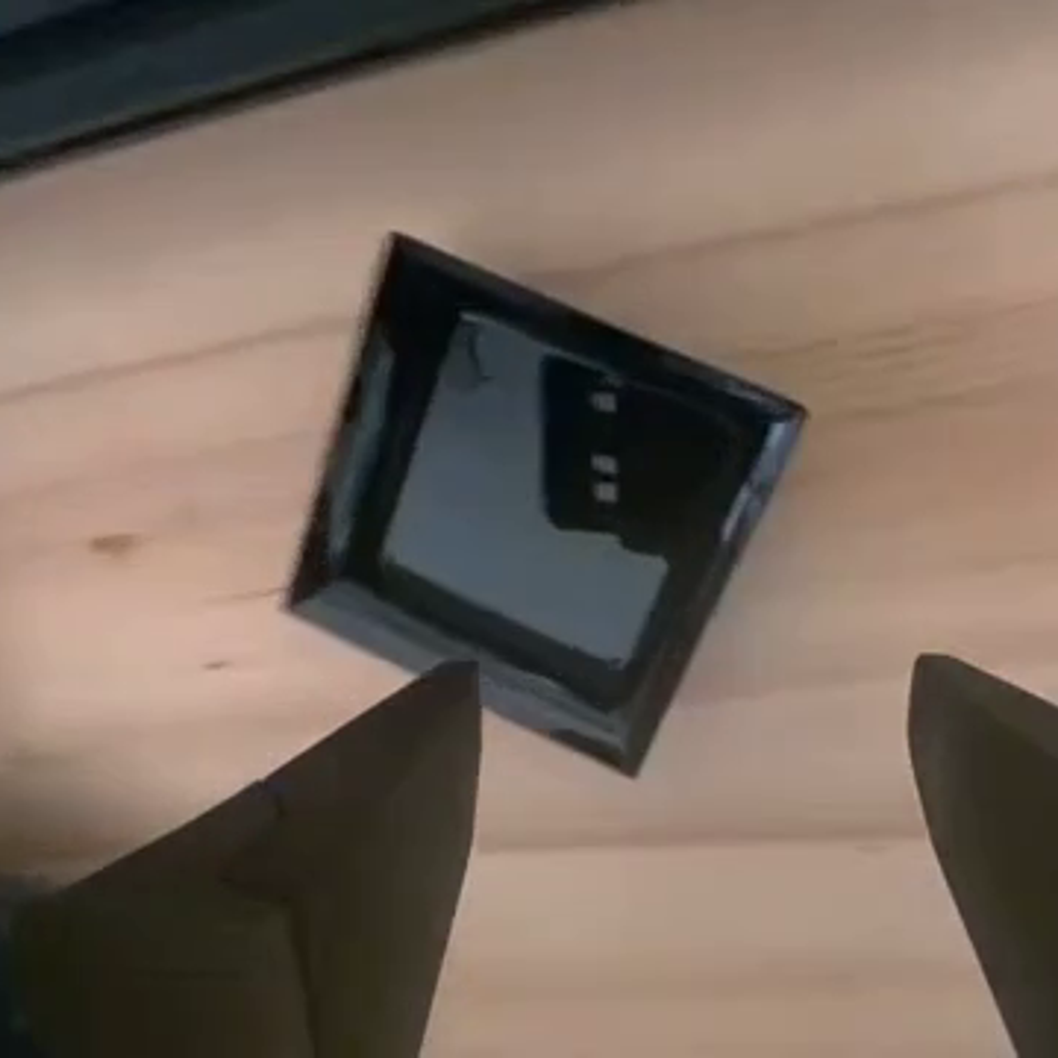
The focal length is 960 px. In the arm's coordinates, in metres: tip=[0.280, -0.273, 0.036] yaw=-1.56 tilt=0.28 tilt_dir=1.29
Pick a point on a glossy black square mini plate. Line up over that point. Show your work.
Glossy black square mini plate: pixel (556, 459)
Spot straight below the gripper: (758, 578)
Offset right in the image ≈ -0.030 m
Offset up in the image ≈ 0.019 m
Image right, in the arm's axes = (cos(yaw), sin(yaw)) = (cos(-1.56), sin(-1.56)) = (0.011, -1.000)
Image up, in the arm's axes = (-sin(yaw), cos(yaw)) = (1.000, 0.011)
Move = offset right × image right + offset up × image up = -0.030 × (0.011, -1.000) + 0.019 × (1.000, 0.011) = (0.019, 0.030) m
Target = tip + move = (0.280, -0.273) + (0.019, 0.030) = (0.299, -0.243) m
Length of the move = √(0.019² + 0.030²) = 0.036 m
Lined up already (within 0.02 m)? 0.036 ≥ 0.02, so no
